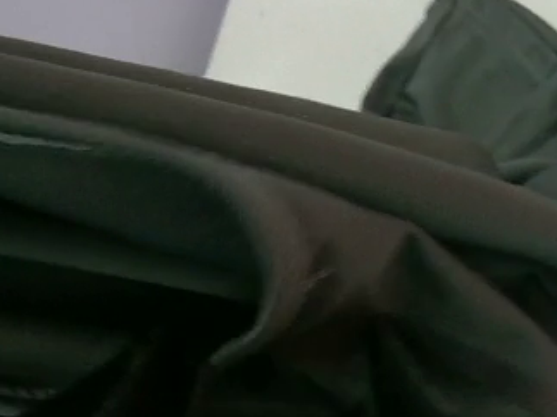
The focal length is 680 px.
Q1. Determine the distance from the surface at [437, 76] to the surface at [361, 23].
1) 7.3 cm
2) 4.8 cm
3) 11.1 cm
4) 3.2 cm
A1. 3

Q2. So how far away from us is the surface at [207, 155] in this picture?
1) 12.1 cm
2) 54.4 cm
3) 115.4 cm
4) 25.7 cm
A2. 1

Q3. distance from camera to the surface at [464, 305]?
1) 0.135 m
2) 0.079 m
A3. 1

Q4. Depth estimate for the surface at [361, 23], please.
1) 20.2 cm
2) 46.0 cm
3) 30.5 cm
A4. 2

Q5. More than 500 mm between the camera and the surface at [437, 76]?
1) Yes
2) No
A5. 2

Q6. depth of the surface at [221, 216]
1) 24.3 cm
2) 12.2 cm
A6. 2

